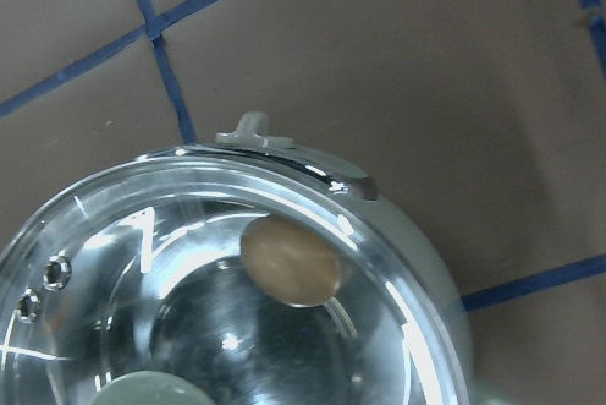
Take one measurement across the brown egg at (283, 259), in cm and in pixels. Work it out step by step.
Actual size ≈ 5.5 cm
Endpoints: (241, 241), (339, 284)
Apparent size = √((339 − 241)² + (284 − 241)²) = 107 px
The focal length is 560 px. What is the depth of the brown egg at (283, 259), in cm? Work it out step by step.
Depth = focal length × actual size / apparent size = 560 × 5.5 / 107 = 28.8 cm
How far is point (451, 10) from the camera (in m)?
0.323
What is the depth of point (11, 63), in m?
0.416
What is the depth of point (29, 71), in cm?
41.2
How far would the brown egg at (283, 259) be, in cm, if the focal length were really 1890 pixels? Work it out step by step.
Depth = focal length × actual size / apparent size = 1890 × 5.5 / 107 = 97.1 cm
